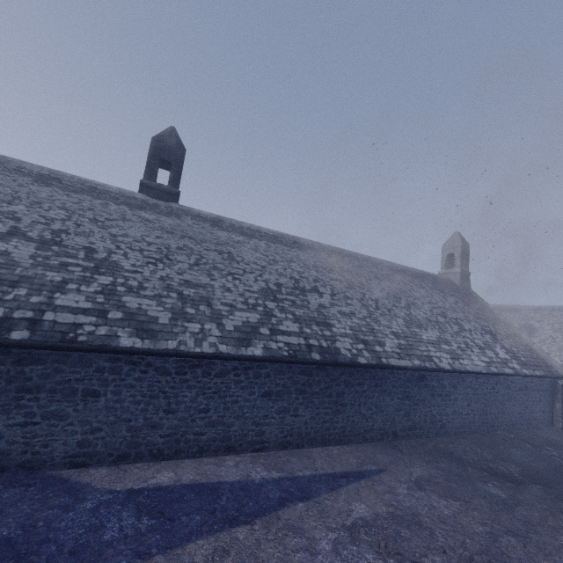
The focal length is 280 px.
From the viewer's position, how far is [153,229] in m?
12.0

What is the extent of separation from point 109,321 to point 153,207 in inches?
301

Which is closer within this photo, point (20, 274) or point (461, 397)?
point (20, 274)

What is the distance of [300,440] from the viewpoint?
927 centimetres

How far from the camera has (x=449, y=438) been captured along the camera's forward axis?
1209cm

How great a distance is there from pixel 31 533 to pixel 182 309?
548cm

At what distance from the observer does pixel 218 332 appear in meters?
8.72

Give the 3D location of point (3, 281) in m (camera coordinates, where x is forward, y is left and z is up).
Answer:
(7.16, 7.06, -0.01)

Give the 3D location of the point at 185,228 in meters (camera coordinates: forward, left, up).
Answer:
(13.20, 4.52, 2.49)

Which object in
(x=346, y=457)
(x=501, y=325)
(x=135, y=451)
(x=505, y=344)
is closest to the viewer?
(x=135, y=451)

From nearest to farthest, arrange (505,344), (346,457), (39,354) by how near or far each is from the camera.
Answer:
(39,354), (346,457), (505,344)

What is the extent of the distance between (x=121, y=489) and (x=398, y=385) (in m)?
9.65

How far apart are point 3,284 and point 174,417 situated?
5.51 meters

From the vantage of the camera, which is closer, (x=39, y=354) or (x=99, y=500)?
(x=99, y=500)

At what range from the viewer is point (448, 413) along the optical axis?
41.0ft

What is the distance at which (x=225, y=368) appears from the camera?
8.34 meters

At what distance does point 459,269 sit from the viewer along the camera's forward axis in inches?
884

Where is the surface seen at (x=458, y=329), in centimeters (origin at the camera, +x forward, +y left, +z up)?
(1605, -1010, -273)

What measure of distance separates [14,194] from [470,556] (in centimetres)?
1641

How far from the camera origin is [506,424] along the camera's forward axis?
47.1ft

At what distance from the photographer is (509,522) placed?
6.82 metres

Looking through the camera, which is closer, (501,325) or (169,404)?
(169,404)

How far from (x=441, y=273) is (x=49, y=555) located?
2637 cm
